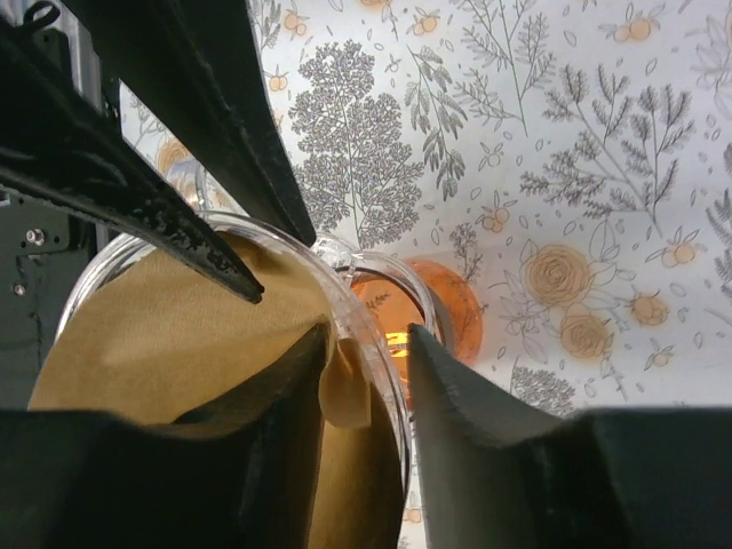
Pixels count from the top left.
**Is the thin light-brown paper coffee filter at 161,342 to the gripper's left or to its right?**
I'm going with left.

